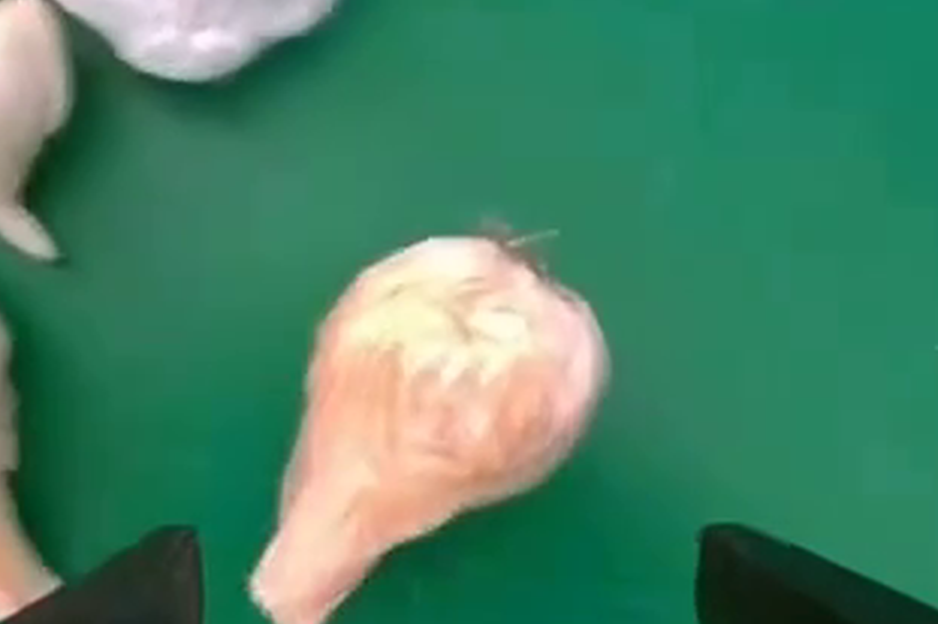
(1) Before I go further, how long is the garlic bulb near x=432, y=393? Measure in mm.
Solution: About 52mm
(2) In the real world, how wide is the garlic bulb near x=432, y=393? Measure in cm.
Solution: About 3.5cm
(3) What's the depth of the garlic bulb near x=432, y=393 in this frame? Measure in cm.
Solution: About 13.3cm
